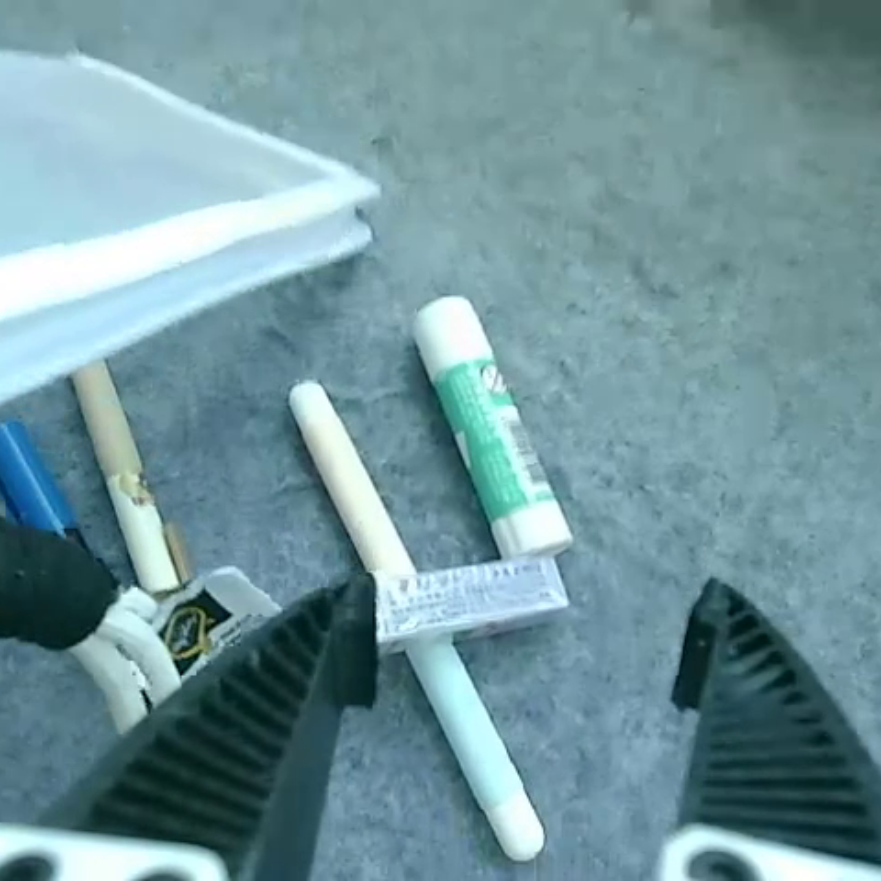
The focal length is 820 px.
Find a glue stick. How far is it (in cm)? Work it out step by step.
Position in the image: (489, 432)
Edge pixels: (436, 299), (540, 552)
Span in pixels = √((540 − 436)² + (552 − 299)²) = 274 px
True span ≈ 8.3 cm
Depth = focal length × true span ÷ span in pixels = 820 × 8.3 ÷ 274 = 24.8 cm
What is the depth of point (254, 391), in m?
0.25
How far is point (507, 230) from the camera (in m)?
0.28
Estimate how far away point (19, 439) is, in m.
0.24
